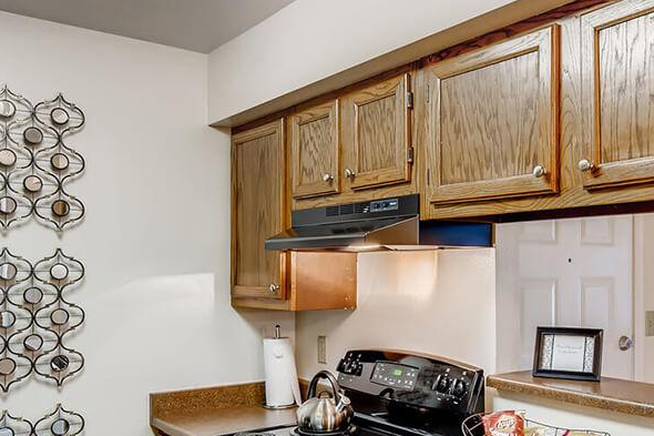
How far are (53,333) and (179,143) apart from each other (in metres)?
0.91

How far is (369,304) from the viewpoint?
8.96ft

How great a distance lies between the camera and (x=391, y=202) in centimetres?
208

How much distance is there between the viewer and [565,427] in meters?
1.79

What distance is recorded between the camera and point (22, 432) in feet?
8.82

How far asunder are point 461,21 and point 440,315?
3.34ft

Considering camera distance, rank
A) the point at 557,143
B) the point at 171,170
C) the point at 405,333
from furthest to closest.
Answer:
the point at 171,170 > the point at 405,333 > the point at 557,143

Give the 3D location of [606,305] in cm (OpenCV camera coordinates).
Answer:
(100, 31, 232)

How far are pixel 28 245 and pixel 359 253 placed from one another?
1.22 m

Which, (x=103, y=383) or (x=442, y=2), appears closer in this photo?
(x=442, y=2)

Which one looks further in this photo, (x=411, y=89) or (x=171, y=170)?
(x=171, y=170)

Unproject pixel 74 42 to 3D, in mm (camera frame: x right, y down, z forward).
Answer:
(-941, -661, 2918)

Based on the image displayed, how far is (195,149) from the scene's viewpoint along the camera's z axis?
3.14 m

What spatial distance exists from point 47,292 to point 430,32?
1770 mm

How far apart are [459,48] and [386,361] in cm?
118

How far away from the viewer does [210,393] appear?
307 centimetres

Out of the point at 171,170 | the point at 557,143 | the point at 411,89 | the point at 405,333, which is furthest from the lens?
the point at 171,170

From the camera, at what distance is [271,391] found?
2.98 meters

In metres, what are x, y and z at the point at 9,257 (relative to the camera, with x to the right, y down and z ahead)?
(-1.12, 0.15, 2.72)

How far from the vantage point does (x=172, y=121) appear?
3.10 metres

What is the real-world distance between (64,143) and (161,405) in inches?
43.1

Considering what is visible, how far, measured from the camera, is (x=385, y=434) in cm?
234
